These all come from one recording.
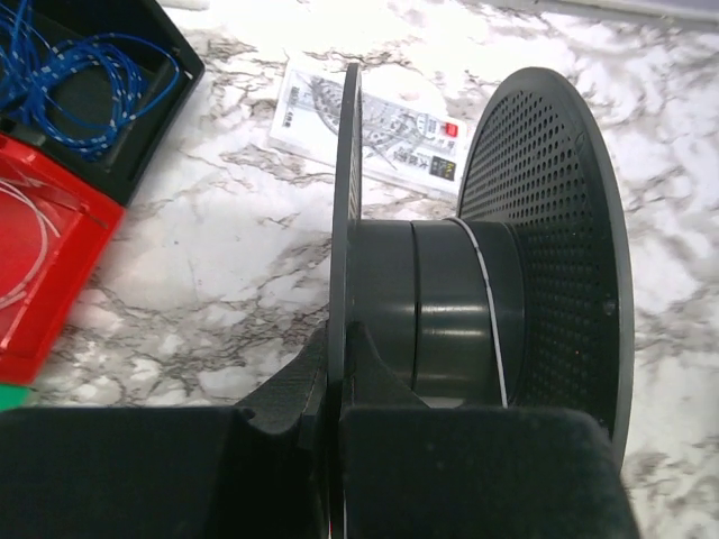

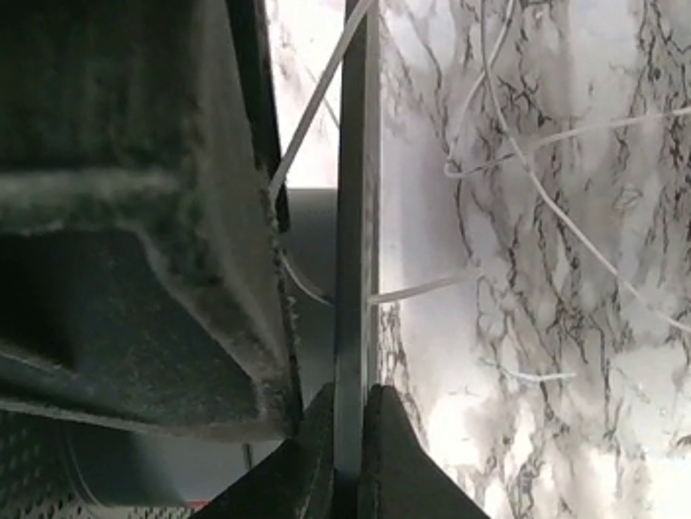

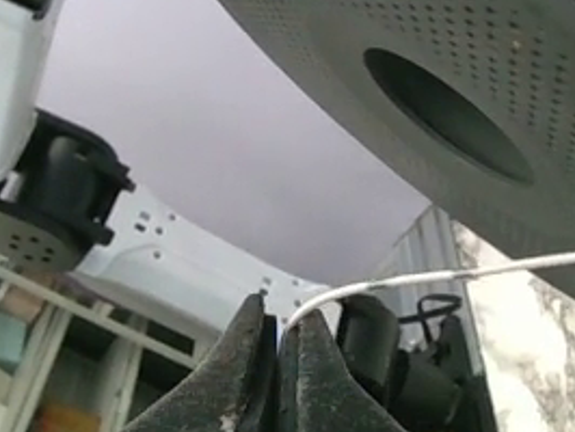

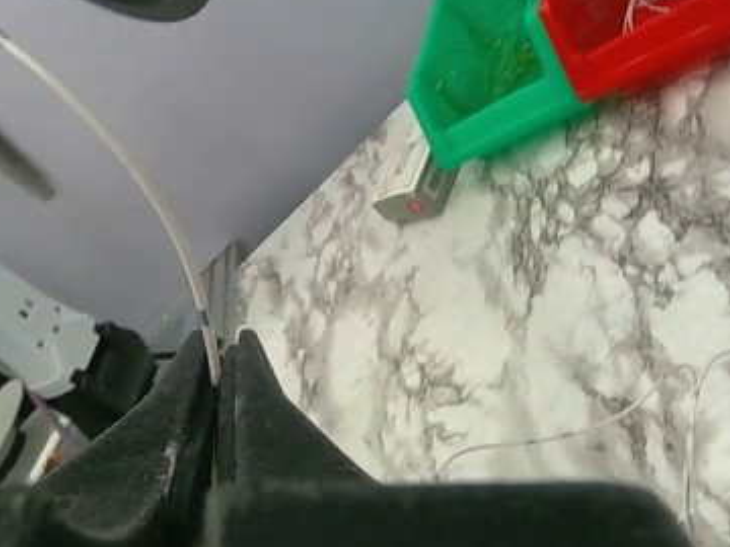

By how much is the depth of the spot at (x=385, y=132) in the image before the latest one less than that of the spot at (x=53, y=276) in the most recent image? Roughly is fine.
67 cm

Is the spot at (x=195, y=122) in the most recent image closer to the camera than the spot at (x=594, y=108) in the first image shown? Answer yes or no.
no

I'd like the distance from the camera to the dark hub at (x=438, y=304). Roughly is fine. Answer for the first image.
15 cm

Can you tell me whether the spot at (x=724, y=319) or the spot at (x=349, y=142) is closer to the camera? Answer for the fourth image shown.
the spot at (x=724, y=319)

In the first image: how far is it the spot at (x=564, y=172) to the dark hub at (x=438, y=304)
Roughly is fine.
6 cm

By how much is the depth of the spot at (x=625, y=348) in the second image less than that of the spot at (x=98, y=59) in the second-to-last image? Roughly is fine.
60 cm

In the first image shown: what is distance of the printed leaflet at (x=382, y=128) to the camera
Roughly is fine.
39 cm

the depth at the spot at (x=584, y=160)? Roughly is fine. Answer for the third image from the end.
28 cm

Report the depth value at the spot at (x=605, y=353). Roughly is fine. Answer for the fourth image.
44 cm

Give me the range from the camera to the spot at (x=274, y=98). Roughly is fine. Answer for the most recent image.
85 cm

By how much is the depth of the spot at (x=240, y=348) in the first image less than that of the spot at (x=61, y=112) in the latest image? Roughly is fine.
50 cm

